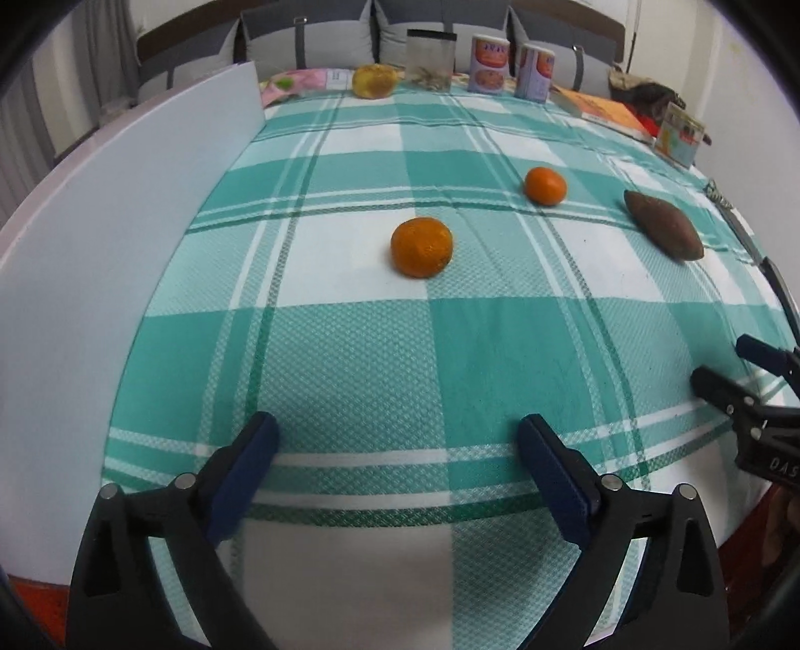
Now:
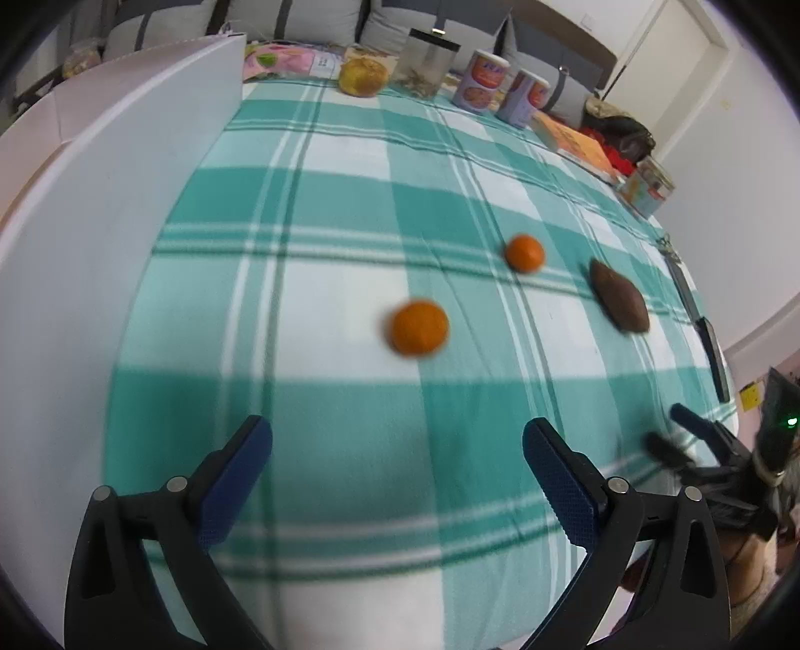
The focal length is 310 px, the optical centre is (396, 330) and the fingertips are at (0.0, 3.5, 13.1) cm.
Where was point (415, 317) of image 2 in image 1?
[411, 229]
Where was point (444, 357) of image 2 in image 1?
[456, 276]
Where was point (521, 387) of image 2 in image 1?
[554, 306]
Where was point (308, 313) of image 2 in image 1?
[315, 252]
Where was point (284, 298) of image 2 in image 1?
[294, 243]
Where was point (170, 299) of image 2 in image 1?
[196, 261]
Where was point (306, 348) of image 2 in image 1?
[310, 280]
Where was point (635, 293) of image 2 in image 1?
[676, 213]
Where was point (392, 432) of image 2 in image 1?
[392, 347]
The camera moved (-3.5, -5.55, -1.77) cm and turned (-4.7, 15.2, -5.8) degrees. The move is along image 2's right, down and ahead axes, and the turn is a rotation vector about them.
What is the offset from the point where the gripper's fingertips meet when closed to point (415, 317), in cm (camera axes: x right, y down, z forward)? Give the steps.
Match in image 1: (411, 229)
Lens distortion: small
Without the rotation = (411, 229) rotated by (4.7, -15.2, 5.8) degrees = (339, 196)
Disparity in y = 196 - 317 = -121 px
Pixels from centre = 196 - 330 = -134 px
Depth = (focal length * move down - pixels from centre * move ahead) / disparity = (310 * (-5.55) - (-134) * (-1.77)) / (-121) = (-1720.5 - 237.18) / (-121) = -1957.68 / (-121) = 16.2 cm
Right of the camera = (x - centre x) * depth / focal length = (415 - 396) * 16.2 / 310 = 1.0 cm
Down from the camera = (y - centre y) * depth / focal length = (317 - 330) * 16.2 / 310 = -0.7 cm
From the fingertips = (right, down, depth) - fingertips = (1.0, -0.7, 16.2) - (0.0, 3.5, 13.1) = (1.0, -4.2, 3.1) cm
Is that point where the fingertips would close? no
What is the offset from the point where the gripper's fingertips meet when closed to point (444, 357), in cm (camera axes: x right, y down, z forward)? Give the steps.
Match in image 1: (456, 276)
Lens distortion: small
Without the rotation = (456, 276) rotated by (4.7, -15.2, 5.8) degrees = (380, 253)
Disparity in y = 253 - 357 = -104 px
Pixels from centre = 253 - 330 = -77 px
Depth = (focal length * move down - pixels from centre * move ahead) / disparity = (310 * (-5.55) - (-77) * (-1.77)) / (-104) = (-1720.5 - 136.29) / (-104) = -1856.79 / (-104) = 17.9 cm
Right of the camera = (x - centre x) * depth / focal length = (444 - 396) * 17.9 / 310 = 2.8 cm
Down from the camera = (y - centre y) * depth / focal length = (357 - 330) * 17.9 / 310 = 1.6 cm
From the fingertips = (right, down, depth) - fingertips = (2.8, 1.6, 17.9) - (0.0, 3.5, 13.1) = (2.8, -1.9, 4.8) cm
Is that point where the fingertips would close? no
